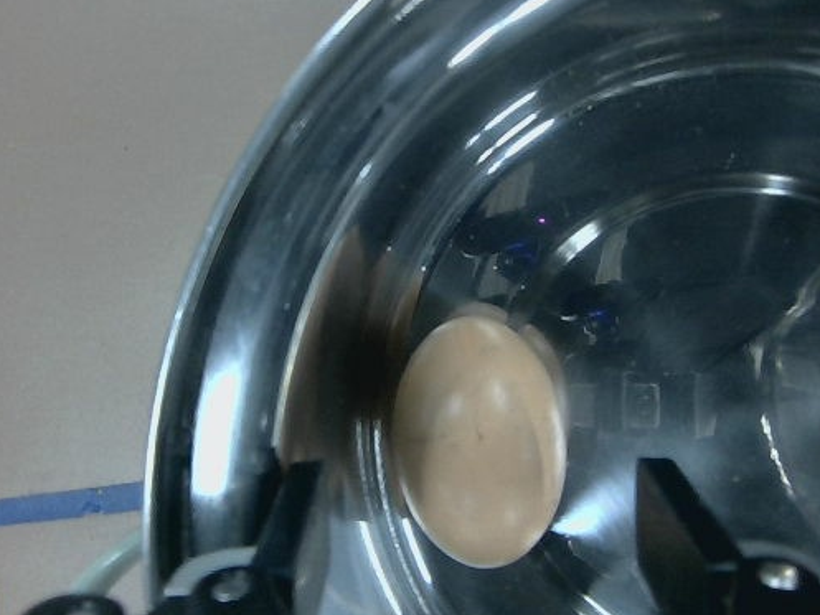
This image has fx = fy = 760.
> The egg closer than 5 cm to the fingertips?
Yes.
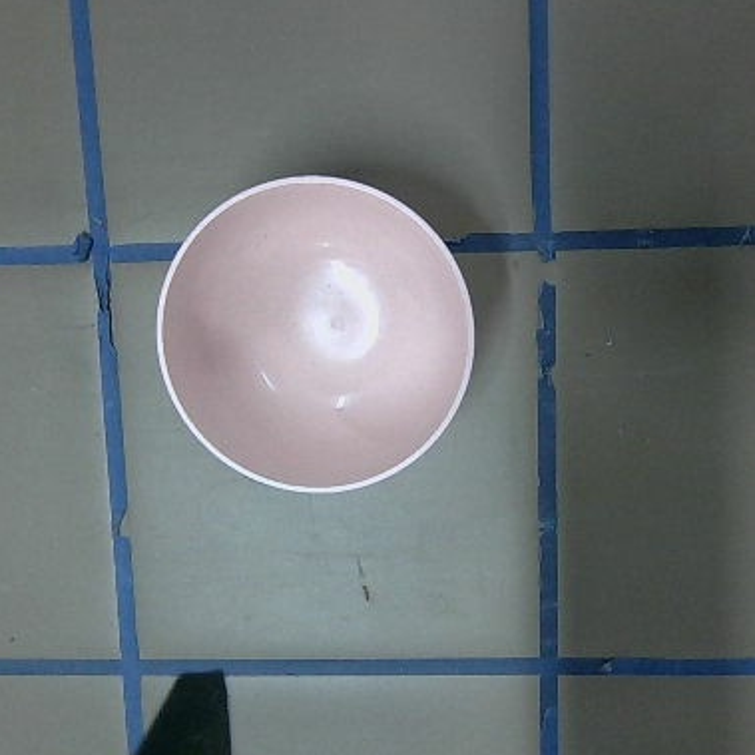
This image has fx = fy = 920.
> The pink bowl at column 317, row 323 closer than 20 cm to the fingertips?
No.
